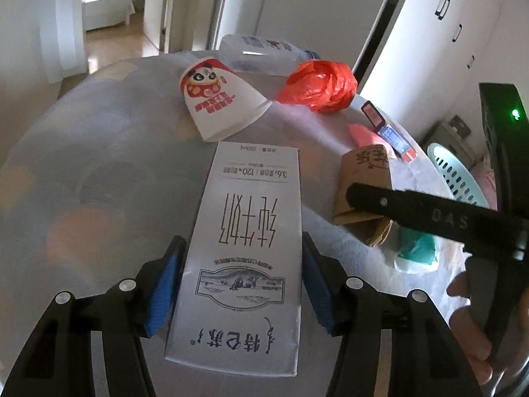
Given the milk carton and the table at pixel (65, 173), return the one closer to the camera. Reply in plain English. -> The milk carton, by the look of it.
If I drew a straight line from the table to the milk carton at pixel (248, 245), how long would it be, in inches? Reply in plain English. -> Around 6.3 in.
Give me the depth of the panda paper cup. (in inches) Reply in plain English. -> Roughly 7.7 in from the viewpoint.
Could you tell me the width of the milk carton, in inches? Reply in plain English. -> Close to 2.0 in.
